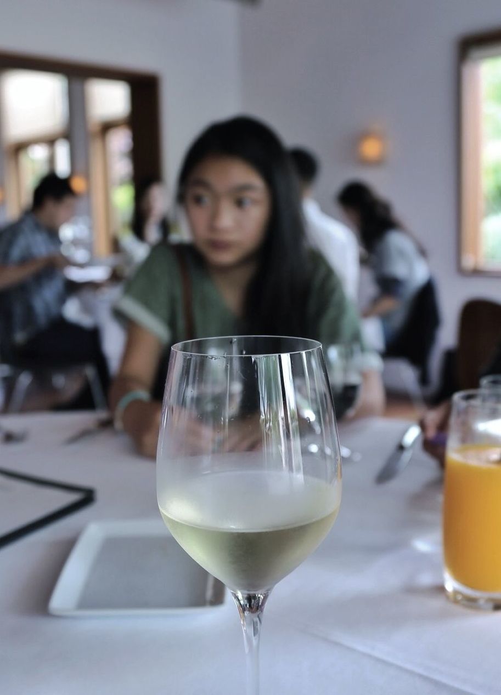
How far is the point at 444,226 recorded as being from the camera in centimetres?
434

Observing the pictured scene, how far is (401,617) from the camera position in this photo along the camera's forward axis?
53cm

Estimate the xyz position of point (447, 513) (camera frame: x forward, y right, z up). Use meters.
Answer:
(0.59, 0.17, -0.14)

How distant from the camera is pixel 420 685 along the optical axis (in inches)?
17.7

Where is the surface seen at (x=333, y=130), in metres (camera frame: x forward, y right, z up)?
(4.88, 0.58, 1.53)

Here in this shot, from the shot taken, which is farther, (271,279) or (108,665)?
(271,279)

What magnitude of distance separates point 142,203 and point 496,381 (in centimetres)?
412

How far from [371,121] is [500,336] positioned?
11.2 feet

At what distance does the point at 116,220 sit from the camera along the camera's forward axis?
9.12 m

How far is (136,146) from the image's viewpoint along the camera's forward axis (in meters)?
5.21

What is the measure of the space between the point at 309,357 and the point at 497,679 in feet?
0.84

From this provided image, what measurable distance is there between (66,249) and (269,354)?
179 inches

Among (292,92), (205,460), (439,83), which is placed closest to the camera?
(205,460)

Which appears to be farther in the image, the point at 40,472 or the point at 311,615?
the point at 40,472

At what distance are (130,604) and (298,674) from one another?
0.15 meters

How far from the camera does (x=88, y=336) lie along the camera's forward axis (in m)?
3.63

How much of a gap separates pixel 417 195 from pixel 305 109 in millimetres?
1171

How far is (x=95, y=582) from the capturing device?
23.3 inches

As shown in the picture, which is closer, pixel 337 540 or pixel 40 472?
pixel 337 540

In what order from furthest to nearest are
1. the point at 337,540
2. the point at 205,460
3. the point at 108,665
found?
the point at 337,540, the point at 108,665, the point at 205,460

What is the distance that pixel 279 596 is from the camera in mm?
569

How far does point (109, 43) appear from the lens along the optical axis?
481 cm

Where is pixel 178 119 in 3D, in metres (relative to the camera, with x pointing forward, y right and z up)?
(5.22, -0.54, 1.72)
